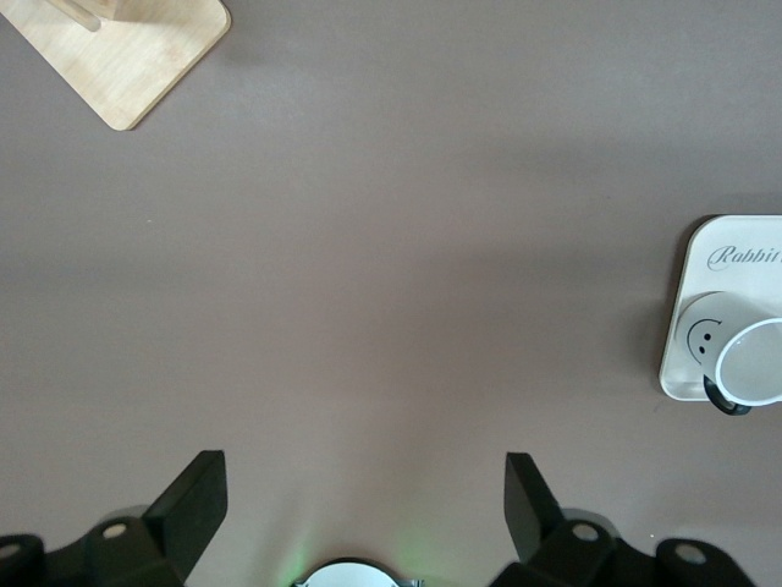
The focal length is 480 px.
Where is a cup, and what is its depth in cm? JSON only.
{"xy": [728, 333], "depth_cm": 45.2}
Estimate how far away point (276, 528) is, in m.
0.653
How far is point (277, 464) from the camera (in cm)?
61.3
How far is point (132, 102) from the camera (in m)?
0.449
